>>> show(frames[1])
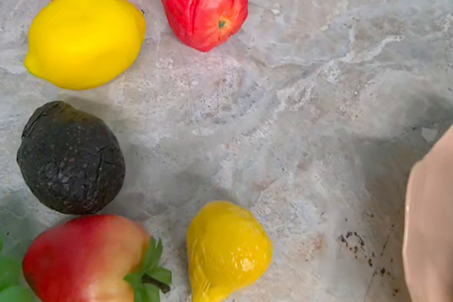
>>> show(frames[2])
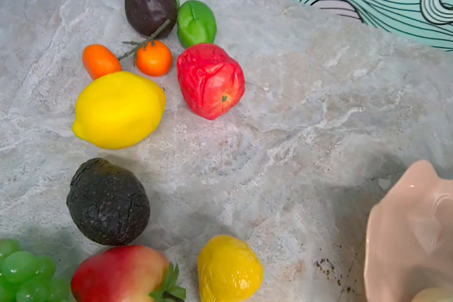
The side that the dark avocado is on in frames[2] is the left.
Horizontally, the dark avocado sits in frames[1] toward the left.
